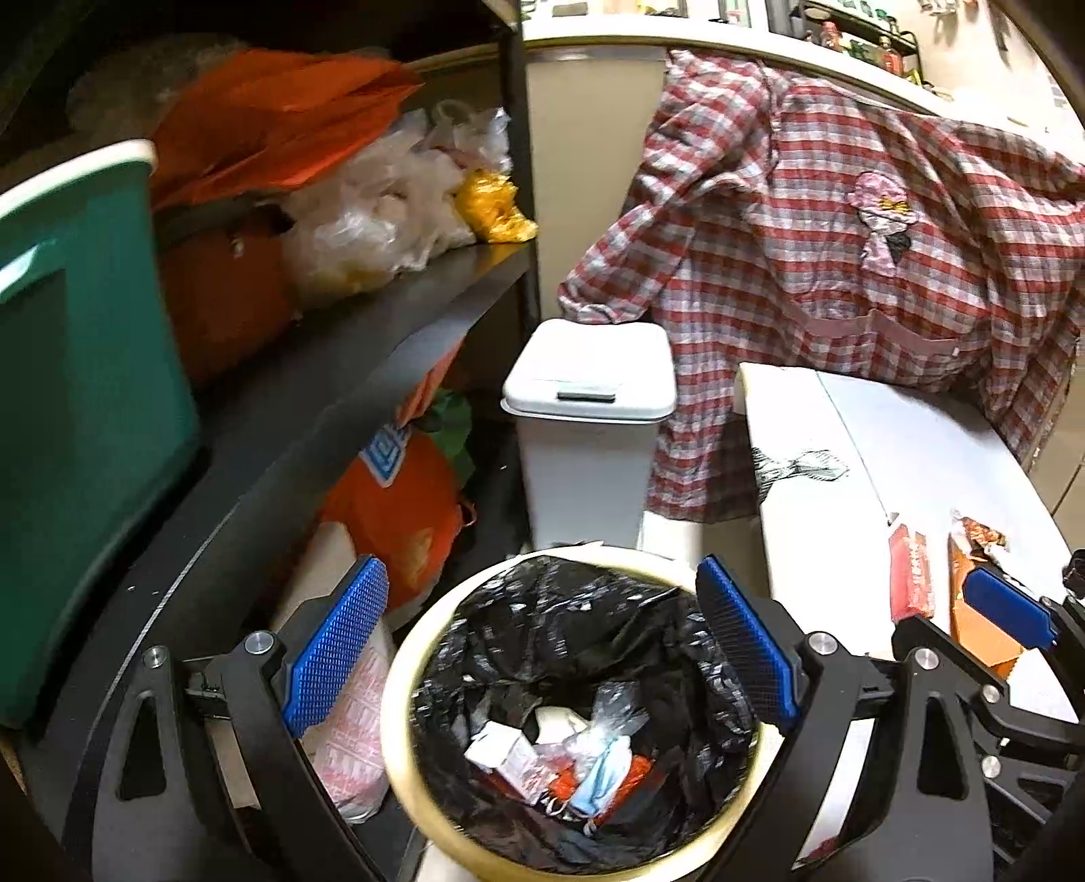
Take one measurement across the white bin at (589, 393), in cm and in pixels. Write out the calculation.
True size ≈ 16.1 cm
Edges: (517, 434), (656, 434)
Size in the image = 656 − 517 = 139 px
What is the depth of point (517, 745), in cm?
32.8
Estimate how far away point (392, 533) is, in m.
0.39
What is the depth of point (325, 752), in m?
0.22
